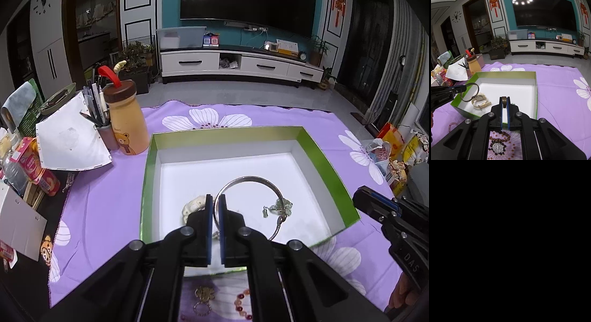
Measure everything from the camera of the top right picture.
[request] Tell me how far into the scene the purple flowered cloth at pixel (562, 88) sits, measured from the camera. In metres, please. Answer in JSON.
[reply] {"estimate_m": 0.28}
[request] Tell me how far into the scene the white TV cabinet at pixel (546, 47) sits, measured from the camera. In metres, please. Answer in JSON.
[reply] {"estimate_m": 1.50}
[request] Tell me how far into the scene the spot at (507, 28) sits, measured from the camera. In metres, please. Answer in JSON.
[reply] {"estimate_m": 1.68}
